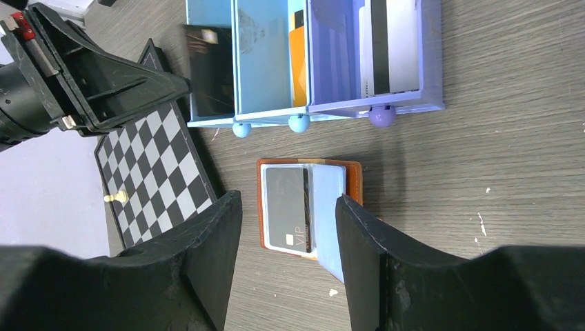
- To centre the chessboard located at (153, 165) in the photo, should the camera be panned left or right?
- Left.
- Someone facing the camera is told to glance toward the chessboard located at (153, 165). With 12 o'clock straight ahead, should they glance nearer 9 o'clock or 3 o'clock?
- 3 o'clock.
